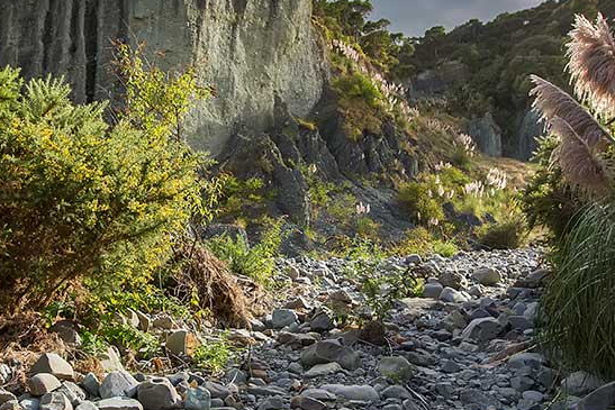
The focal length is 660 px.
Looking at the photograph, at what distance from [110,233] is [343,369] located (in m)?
2.19

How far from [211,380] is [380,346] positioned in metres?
1.78

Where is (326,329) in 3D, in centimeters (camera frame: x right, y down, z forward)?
(17, 127, 668)

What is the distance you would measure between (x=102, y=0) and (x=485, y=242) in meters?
13.3

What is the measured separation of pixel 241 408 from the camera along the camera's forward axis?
14.9 ft

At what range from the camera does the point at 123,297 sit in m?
5.80

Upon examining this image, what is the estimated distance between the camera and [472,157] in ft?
90.1

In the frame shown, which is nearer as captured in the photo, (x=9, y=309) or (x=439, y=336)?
(x=9, y=309)

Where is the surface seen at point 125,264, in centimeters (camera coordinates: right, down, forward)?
(-151, 49, 529)

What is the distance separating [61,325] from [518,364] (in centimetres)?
382

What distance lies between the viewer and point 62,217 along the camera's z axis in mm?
4812

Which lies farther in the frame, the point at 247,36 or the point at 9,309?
the point at 247,36

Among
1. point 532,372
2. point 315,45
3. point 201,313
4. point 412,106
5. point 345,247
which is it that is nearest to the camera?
point 532,372

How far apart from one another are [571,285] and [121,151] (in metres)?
3.73

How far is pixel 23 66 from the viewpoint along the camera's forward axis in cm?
1940

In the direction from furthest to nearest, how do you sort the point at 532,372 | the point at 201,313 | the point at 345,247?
the point at 345,247, the point at 201,313, the point at 532,372

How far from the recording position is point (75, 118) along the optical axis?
18.4ft

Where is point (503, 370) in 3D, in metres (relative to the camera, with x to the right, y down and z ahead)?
(1.61, 1.39, 5.68)

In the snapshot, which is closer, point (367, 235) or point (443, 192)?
point (367, 235)

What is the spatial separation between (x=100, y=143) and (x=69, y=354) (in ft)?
5.60

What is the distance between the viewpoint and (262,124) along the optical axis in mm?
22009

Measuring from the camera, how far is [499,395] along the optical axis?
5.13 m

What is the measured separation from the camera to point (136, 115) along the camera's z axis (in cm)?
710
